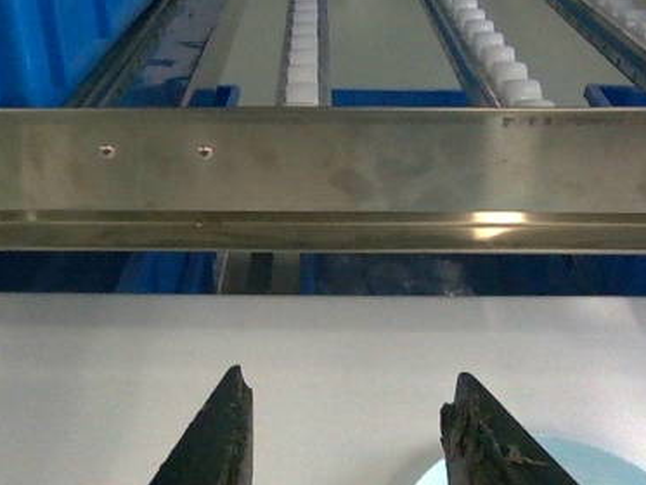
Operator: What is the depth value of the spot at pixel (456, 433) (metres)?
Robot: 0.095 m.
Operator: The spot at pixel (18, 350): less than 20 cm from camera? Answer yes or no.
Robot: No
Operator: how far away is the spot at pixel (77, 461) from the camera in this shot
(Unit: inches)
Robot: Close to 16.1 in.
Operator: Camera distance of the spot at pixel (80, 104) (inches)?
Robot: The camera is 16.6 in from the spot at pixel (80, 104).
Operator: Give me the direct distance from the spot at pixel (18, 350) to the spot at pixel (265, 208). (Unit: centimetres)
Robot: They're about 21.1 cm apart.
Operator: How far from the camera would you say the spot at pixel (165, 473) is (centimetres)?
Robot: I'd say 7.6 cm.
